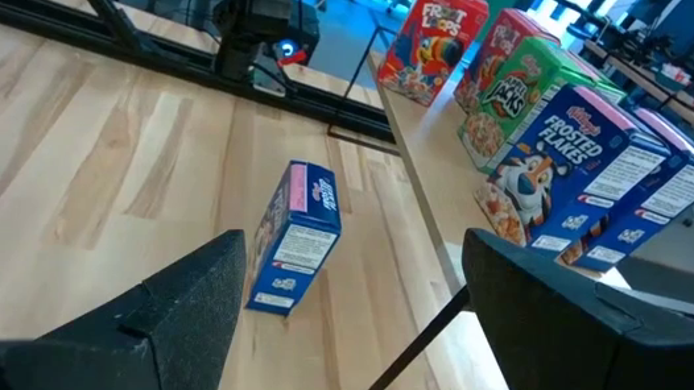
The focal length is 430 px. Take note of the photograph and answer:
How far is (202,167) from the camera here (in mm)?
487

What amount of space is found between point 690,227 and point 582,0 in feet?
7.80

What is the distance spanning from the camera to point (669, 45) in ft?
11.30

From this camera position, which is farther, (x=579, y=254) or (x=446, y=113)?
(x=446, y=113)

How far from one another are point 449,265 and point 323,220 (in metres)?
0.10

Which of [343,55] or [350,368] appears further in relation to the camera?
[343,55]

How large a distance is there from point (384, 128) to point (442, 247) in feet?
1.38

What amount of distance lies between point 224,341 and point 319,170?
0.27 meters

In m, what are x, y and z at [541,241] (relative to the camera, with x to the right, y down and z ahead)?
(0.148, 0.035, 0.335)

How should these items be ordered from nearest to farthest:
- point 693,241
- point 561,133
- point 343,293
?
point 561,133 < point 343,293 < point 693,241

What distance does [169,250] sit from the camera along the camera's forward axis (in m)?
0.39

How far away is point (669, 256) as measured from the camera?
10.105 feet

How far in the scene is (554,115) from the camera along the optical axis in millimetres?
329

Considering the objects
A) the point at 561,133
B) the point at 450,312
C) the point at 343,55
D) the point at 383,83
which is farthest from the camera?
the point at 343,55

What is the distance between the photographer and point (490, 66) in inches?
20.15

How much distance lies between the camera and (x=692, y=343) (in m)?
0.05

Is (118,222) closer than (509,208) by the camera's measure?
No

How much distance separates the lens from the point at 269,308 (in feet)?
1.25

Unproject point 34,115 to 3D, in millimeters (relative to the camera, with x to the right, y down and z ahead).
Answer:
(-334, -85, 434)

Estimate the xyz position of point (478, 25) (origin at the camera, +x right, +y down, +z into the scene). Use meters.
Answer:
(0.142, -0.184, 0.465)

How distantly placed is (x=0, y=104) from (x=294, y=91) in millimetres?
386

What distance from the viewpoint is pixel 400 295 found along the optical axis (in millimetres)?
473

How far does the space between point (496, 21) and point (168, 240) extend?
44.7 centimetres
